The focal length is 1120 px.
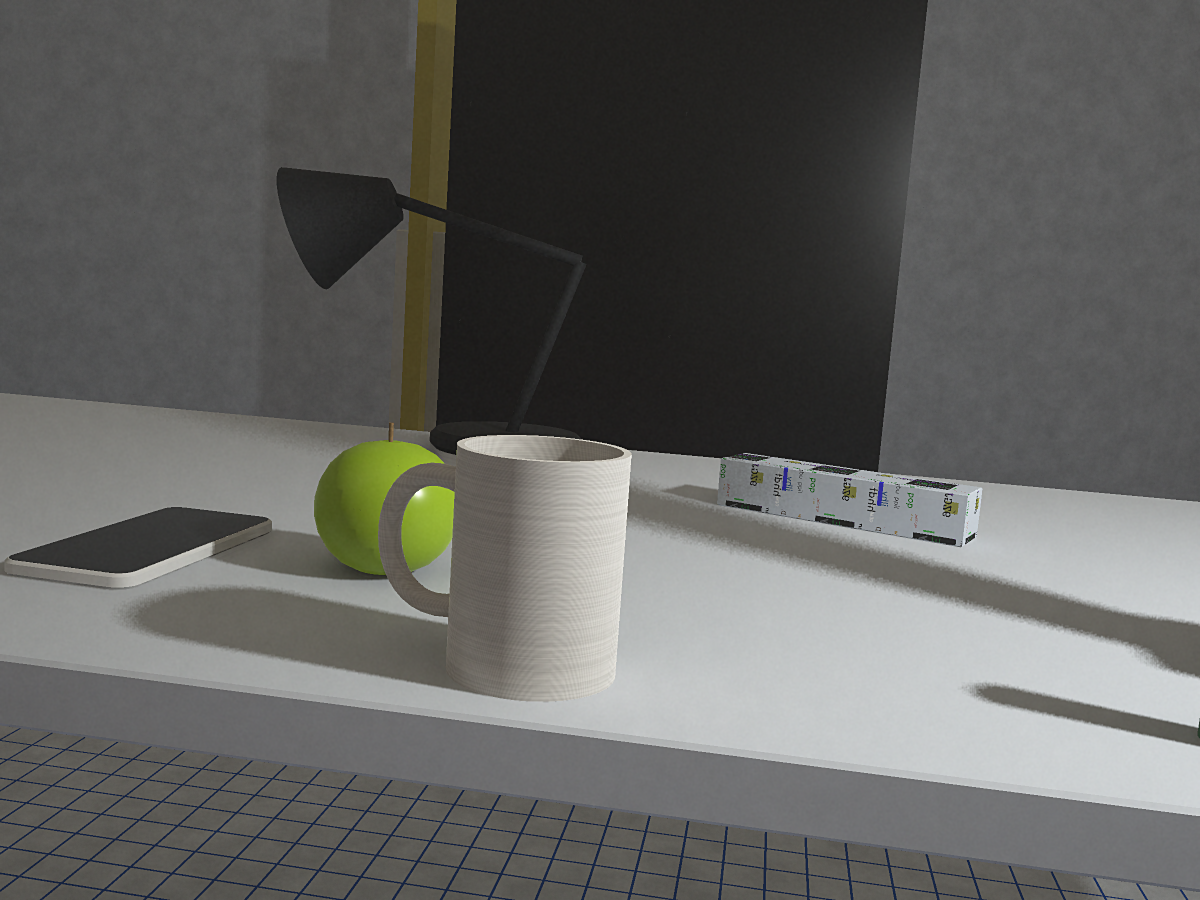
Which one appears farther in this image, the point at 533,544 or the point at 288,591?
the point at 288,591

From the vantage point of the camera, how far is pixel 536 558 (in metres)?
0.43

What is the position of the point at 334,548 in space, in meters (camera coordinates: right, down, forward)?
(-0.138, 0.051, 0.582)

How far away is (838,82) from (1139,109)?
7.211 feet

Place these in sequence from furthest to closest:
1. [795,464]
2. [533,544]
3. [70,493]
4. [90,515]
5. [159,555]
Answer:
1. [795,464]
2. [70,493]
3. [90,515]
4. [159,555]
5. [533,544]

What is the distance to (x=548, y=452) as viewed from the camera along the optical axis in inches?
19.28

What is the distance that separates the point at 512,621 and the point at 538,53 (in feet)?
5.76

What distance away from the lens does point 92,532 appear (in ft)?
2.02

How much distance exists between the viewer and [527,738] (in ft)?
1.36

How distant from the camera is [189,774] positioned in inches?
66.72

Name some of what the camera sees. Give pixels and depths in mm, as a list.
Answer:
- phone (138,548): 590 mm

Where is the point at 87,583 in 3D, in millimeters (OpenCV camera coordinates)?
(-248, 65, 543)

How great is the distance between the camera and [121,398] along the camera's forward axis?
3.65 meters

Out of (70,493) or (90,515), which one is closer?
(90,515)

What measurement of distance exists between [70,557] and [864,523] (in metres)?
0.52

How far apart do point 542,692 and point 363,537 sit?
0.568ft

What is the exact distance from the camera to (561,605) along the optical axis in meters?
0.43

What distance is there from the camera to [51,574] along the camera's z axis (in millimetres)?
546
